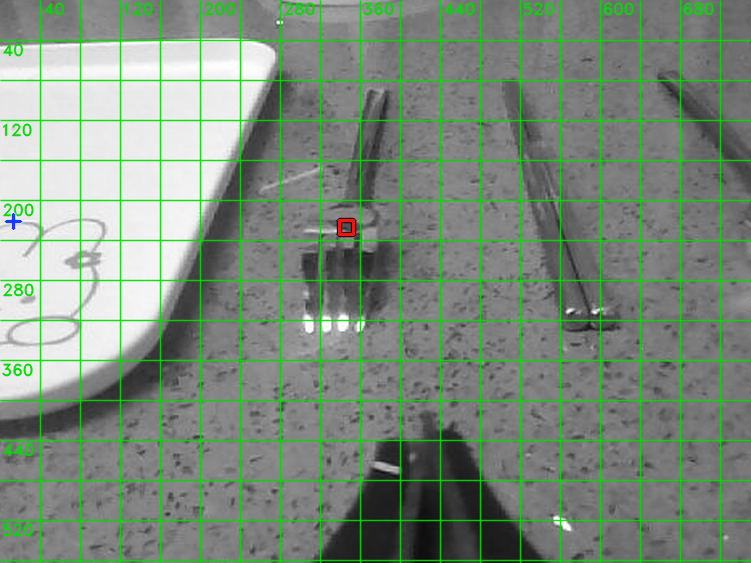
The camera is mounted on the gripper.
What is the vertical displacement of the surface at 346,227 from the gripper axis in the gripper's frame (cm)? 0.4 cm up
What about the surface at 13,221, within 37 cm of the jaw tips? yes
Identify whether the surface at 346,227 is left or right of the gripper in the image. left
